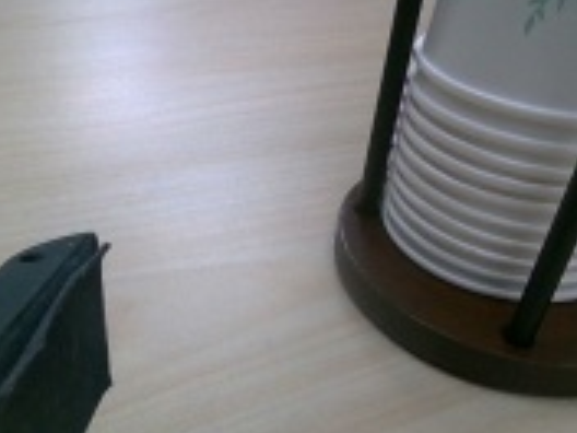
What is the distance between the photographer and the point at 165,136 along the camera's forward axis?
0.28 m

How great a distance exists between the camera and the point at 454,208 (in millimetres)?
184

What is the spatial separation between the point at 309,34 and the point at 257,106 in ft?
0.34

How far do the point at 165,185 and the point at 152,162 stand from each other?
0.059 feet

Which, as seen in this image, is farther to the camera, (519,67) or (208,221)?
(208,221)

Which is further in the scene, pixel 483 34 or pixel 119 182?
pixel 119 182

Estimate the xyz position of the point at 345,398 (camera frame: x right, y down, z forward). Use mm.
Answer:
(14, 44, 173)

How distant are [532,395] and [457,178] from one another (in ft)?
0.19

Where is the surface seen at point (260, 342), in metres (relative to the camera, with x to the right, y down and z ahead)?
(-0.007, 0.033, 0.187)

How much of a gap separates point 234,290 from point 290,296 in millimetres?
16

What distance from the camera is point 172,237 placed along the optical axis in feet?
0.73

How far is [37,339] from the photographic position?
0.07m

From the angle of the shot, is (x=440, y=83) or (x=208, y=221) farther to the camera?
(x=208, y=221)

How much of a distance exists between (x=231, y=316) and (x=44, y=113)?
14.3 centimetres

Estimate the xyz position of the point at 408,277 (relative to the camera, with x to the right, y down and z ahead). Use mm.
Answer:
(33, 17, 195)

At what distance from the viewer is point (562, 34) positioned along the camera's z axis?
15.6 cm

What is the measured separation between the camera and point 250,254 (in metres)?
0.22

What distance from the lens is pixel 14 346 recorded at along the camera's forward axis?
0.225 ft

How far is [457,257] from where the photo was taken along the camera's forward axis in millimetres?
190

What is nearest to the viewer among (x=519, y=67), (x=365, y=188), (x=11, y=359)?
(x=11, y=359)

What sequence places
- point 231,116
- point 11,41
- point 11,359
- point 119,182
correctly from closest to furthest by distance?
point 11,359
point 119,182
point 231,116
point 11,41

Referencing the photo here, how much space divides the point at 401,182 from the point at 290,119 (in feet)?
0.36

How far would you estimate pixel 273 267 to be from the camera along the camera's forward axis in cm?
21.5
